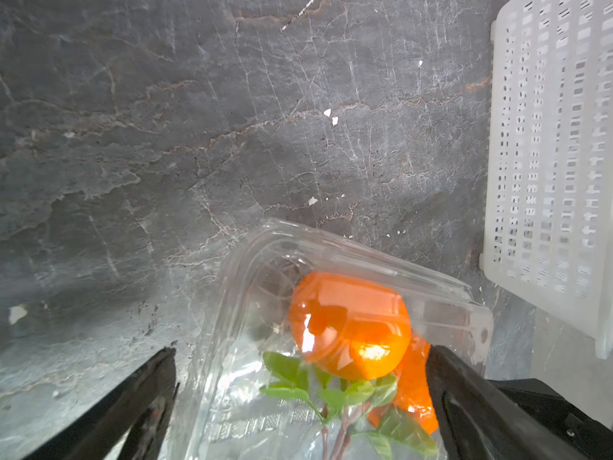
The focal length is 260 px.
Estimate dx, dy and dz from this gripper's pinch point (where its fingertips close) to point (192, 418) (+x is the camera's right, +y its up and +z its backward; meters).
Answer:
(-0.057, -0.043, -0.037)

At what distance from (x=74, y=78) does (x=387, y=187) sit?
0.185 metres

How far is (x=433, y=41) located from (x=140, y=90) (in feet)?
0.739

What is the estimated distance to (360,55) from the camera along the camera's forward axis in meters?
0.168

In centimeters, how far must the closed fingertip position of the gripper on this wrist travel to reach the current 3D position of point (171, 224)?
8.1

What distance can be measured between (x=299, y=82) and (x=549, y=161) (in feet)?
0.774

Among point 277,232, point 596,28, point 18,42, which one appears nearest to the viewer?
point 18,42

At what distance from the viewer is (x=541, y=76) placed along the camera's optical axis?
0.228 meters

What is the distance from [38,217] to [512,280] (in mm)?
365

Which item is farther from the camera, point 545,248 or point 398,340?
point 545,248

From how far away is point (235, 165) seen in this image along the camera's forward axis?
131 millimetres

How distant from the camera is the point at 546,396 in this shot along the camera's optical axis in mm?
182

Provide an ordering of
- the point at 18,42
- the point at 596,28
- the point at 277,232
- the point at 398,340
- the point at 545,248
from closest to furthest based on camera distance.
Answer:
the point at 18,42
the point at 398,340
the point at 277,232
the point at 596,28
the point at 545,248

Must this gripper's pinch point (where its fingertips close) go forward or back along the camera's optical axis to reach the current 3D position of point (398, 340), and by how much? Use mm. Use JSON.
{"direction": "forward", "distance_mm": 30}

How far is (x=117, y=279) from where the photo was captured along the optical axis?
0.356 feet

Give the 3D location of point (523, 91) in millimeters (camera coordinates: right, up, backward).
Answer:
(207, 123, -243)

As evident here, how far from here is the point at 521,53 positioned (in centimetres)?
24.3

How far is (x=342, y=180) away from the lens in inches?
6.79

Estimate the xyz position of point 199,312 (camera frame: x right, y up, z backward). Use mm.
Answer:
(-54, -38, -130)

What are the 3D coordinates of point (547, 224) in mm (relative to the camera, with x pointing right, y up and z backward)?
(218, 5, -235)

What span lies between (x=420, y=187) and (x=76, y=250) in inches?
9.04

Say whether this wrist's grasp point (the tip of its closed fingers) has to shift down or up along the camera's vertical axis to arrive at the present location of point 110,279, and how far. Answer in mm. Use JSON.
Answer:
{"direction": "up", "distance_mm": 28}

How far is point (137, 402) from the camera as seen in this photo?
7.6 cm

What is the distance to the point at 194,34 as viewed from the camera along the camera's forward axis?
113 millimetres

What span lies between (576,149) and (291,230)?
243 mm

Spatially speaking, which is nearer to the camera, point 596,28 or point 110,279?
point 110,279

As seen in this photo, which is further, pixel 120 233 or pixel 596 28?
pixel 596 28
